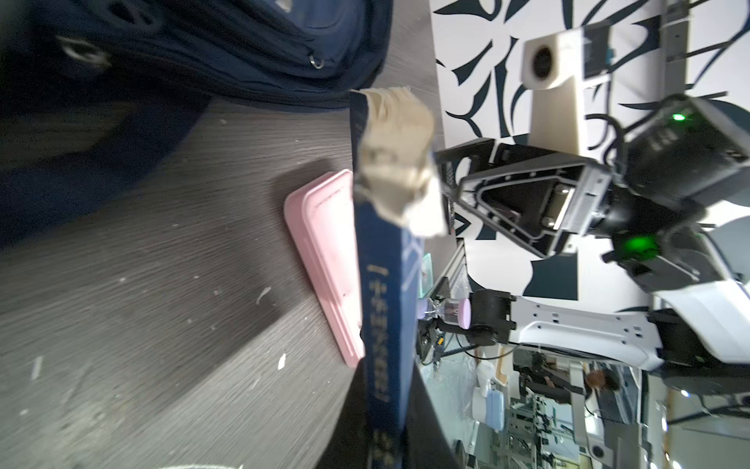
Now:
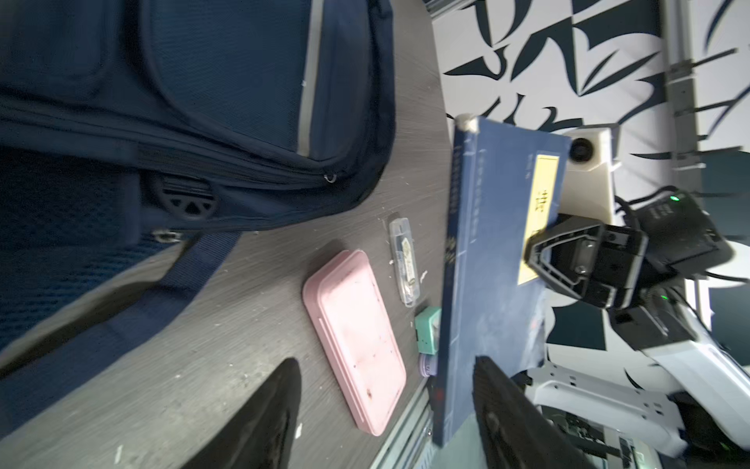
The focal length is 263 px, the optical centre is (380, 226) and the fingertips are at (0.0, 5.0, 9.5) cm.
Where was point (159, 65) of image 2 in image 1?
out of view
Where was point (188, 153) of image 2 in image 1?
out of view
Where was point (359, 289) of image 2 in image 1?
[347, 212]
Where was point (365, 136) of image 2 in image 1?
[358, 24]
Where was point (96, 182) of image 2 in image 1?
out of view
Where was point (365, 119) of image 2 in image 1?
[358, 5]
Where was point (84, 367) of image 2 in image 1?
out of view
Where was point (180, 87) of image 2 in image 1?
out of view
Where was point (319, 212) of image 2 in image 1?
[300, 95]
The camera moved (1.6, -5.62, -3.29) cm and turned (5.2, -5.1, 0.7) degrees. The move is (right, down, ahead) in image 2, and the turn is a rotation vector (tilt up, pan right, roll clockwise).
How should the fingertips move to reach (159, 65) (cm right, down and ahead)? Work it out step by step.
Match in image 1: out of view, so can't triangulate
Depth ≈ 14.2 cm
Right of the camera ≈ -12.0 cm
Down from the camera ≈ -8.2 cm
From the fingertips = (right, down, depth) − fingertips = (-12.0, -8.2, 14.2) − (0.0, 5.0, 9.5) = (-12.0, -13.2, 4.7) cm
Between the fingers? no
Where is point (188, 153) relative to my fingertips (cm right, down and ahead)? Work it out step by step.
Match in image 1: out of view, so can't triangulate
Depth ≈ 15.4 cm
Right of the camera ≈ -11.3 cm
Down from the camera ≈ -4.0 cm
From the fingertips = (right, down, depth) − fingertips = (-11.3, -4.0, 15.4) − (0.0, 5.0, 9.5) = (-11.3, -9.0, 5.9) cm
Between the fingers? no
